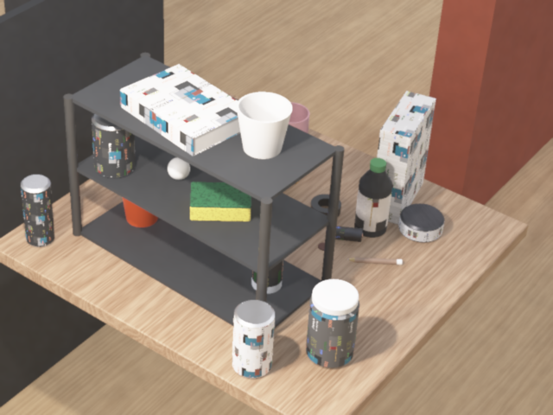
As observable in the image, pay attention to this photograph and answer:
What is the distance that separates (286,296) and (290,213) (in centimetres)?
15.6

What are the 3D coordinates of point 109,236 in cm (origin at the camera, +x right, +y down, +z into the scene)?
(-31.3, 5.4, 230.3)

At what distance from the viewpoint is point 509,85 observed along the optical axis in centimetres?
330.2

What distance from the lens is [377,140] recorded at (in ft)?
12.39

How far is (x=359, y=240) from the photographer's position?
2.33 m

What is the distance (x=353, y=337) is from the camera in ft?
6.71

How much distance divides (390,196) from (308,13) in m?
2.18

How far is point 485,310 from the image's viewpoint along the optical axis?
3.18m

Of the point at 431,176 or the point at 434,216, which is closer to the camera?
the point at 434,216

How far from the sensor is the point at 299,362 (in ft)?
6.81

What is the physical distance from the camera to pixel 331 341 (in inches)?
79.69

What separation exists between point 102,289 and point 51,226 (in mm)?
166

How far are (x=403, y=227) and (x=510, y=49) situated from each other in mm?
1029

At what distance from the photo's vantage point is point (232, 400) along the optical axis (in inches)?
113.79

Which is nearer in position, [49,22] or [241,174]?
[241,174]

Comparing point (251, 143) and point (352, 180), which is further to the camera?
point (352, 180)

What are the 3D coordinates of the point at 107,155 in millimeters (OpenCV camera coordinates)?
(-297, -92, 2164)
